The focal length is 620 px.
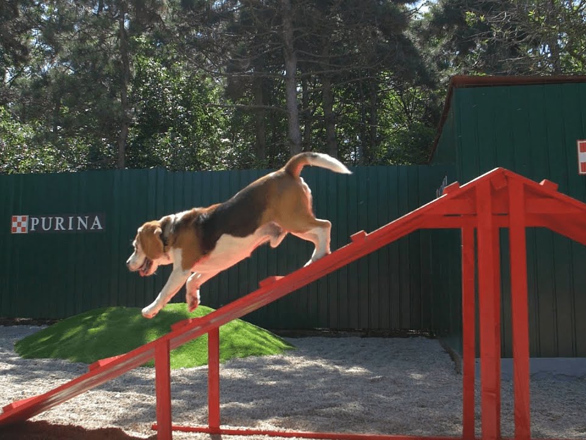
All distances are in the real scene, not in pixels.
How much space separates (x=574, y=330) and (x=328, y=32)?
40.1ft

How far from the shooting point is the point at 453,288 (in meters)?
7.21

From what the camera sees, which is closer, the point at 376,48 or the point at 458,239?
the point at 458,239

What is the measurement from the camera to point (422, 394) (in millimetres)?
5855

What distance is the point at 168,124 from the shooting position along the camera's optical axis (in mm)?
17394

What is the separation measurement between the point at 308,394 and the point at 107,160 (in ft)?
43.1

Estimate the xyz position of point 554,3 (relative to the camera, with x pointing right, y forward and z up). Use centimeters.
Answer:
(533, 1282, 442)

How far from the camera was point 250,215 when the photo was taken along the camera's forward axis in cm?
353

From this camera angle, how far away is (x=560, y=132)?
6.95 m

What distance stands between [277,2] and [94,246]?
955cm

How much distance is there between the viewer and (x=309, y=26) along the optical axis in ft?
54.9

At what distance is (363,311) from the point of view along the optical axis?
30.9 feet

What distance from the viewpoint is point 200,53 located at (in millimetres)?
17221

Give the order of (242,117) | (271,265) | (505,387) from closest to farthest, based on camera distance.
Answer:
(505,387) < (271,265) < (242,117)

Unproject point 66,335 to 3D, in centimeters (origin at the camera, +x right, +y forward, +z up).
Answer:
(-303, 818, -154)

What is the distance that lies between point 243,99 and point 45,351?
12882 mm

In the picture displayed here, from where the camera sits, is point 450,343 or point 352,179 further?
point 352,179

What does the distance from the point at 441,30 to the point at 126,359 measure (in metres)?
16.8

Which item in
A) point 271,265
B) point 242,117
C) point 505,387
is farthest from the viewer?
point 242,117

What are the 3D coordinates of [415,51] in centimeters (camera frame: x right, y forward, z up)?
(344, 1748, 473)

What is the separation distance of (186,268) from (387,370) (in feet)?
13.5

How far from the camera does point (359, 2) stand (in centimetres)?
1646
